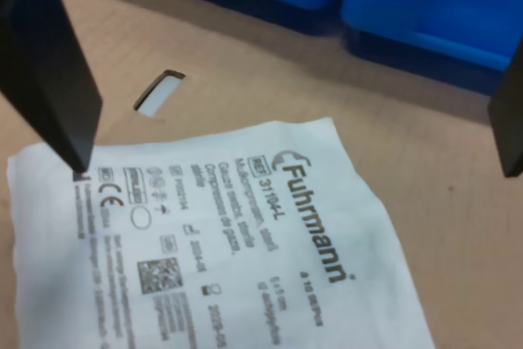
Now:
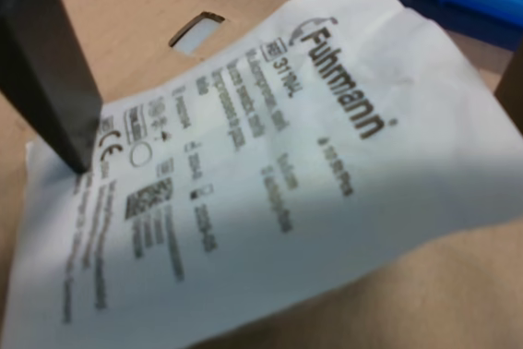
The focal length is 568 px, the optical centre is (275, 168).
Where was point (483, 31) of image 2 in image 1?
[422, 66]
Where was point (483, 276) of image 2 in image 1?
hidden
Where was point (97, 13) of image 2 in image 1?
hidden
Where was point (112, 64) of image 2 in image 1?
hidden
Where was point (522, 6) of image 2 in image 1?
[452, 46]
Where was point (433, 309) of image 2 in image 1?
out of view
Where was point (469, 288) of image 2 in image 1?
hidden
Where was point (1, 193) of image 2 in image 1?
out of view
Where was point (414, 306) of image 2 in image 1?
out of view
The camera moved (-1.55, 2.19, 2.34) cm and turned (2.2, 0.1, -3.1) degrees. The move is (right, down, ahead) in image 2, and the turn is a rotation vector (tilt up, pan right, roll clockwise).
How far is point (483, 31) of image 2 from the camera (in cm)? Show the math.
Same point in image 1: (422, 66)
Lens distortion: small
Corrected for the turn = (422, 66) rotated by (-2.2, -0.1, 3.1) degrees = (425, 96)
Disparity in y = 96 - 31 = 65 px
Pixels from centre = 96 - 168 = -72 px
Depth = (focal length * move down - pixels from centre * move ahead) / disparity = (568 * 2.19 - (-72) * 2.34) / 65 = (1243.92 - (-168.48)) / 65 = 1412.4 / 65 = 21.7 cm
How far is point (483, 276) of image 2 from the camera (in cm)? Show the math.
Same point in image 1: hidden, so can't triangulate
Depth by eye ≈ 13.2 cm
